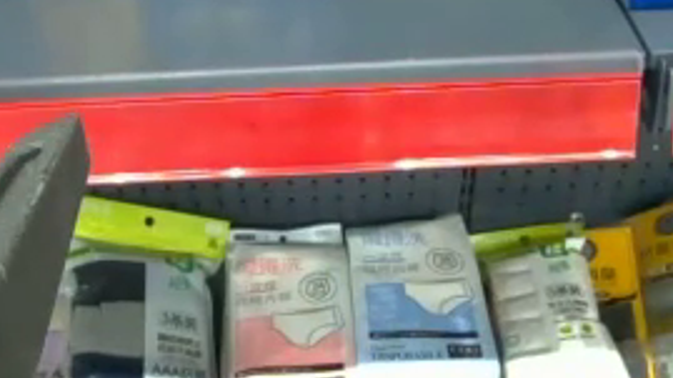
What distance is the point at (x=253, y=8) from the camera at? No need to be exact.
16 inches
What's the distance to the point at (x=354, y=339) from the camera position? No need to be exact.
30 inches
How much distance separates the camera from the point at (x=268, y=3)? No need to be exact.
16 inches
The point at (x=341, y=23) — depth? No need to be exact.
16 inches
Need depth of the point at (x=416, y=116) from the camera. No need to be exact.
15 inches
How far is the point at (x=198, y=244) from where the picture was taken? No need to be exact.
32 inches
From this vantage point, how far off is the point at (x=301, y=28)? No need to be exact.
16 inches
Distance between the point at (x=416, y=116) and the point at (x=301, y=28) please
No need to be exact.
3 inches
